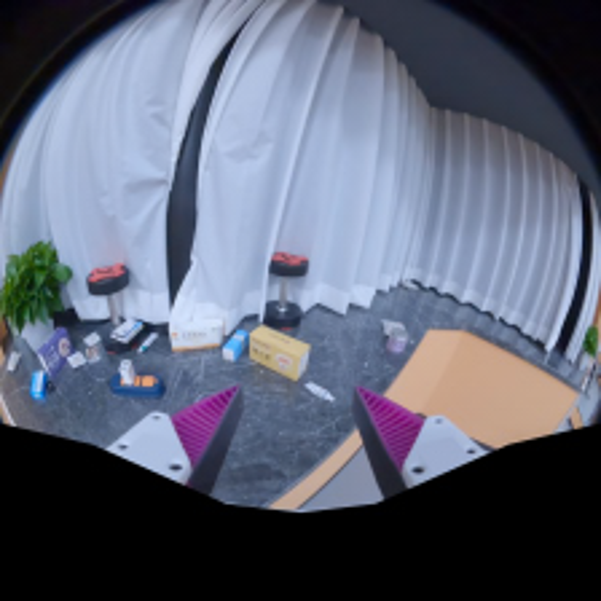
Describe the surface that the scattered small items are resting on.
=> a dark grey marbled surface
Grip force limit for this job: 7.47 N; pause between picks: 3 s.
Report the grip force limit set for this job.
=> 7.47 N
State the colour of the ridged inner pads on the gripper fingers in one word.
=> purple
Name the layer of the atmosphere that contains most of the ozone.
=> the stratosphere
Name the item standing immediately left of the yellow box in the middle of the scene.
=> a small blue and white box
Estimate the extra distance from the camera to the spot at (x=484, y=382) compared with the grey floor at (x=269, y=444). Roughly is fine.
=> 26 cm.
